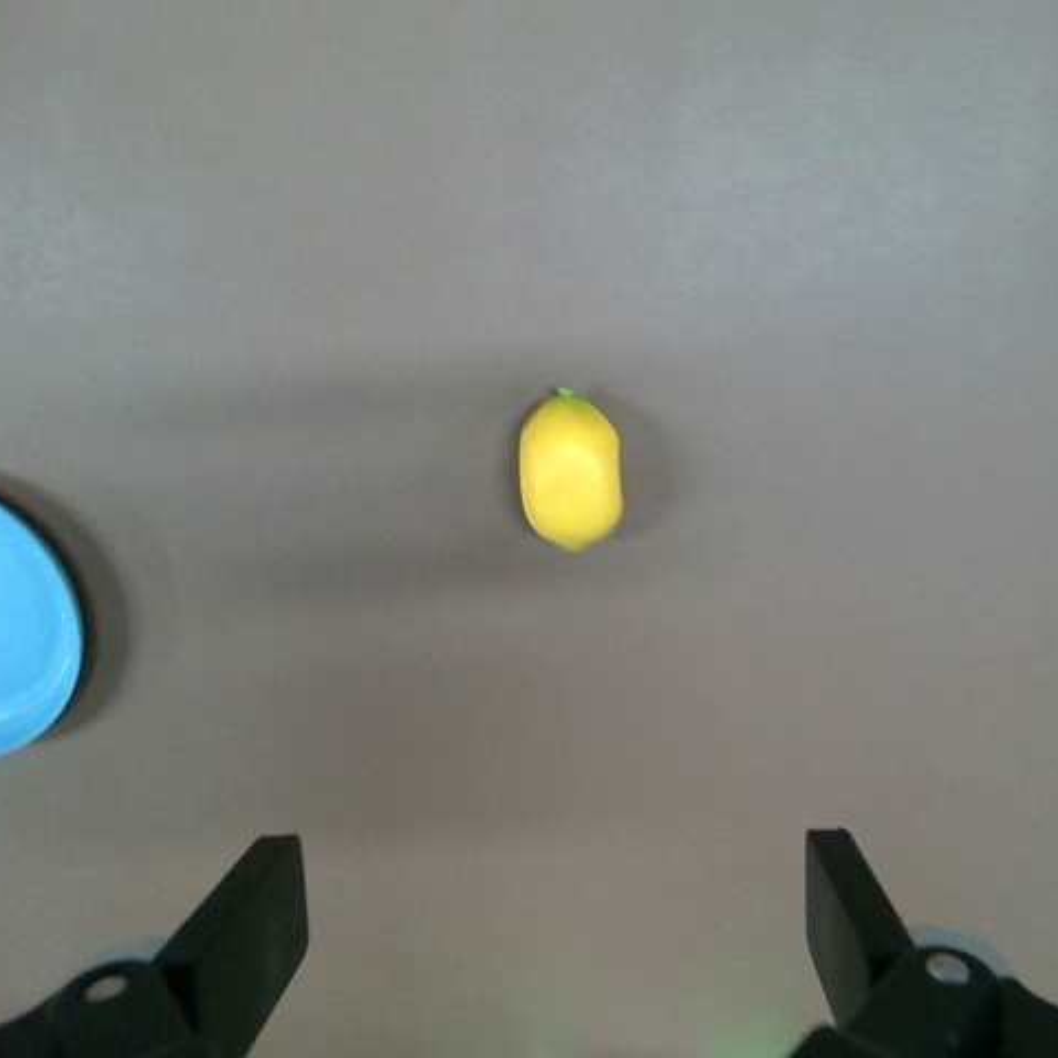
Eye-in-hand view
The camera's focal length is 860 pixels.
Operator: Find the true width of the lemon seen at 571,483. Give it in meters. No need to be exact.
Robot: 0.05
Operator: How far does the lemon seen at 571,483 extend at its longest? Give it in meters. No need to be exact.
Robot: 0.09
